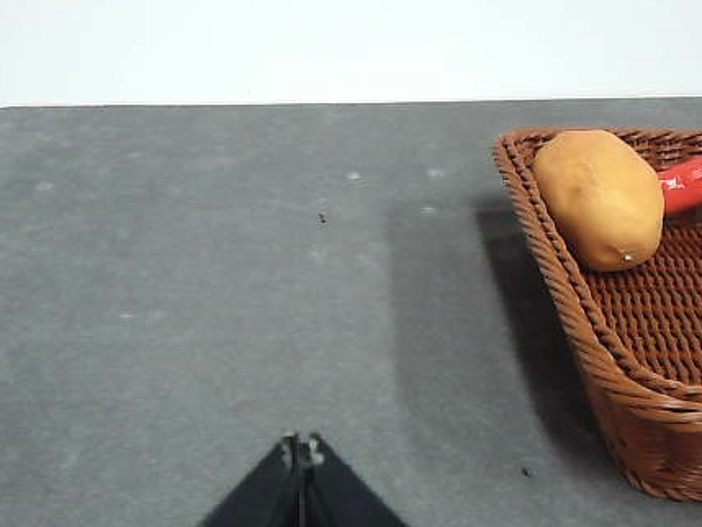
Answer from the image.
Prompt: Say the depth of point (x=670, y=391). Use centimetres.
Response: 24.5 centimetres

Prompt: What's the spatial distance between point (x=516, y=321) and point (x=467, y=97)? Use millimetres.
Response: 407 millimetres

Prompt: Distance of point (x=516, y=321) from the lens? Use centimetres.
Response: 39.8 centimetres

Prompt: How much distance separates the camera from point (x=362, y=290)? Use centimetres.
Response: 42.1 centimetres

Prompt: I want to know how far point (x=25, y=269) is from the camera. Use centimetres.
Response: 43.0 centimetres

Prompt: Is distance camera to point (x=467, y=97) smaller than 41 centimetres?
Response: no

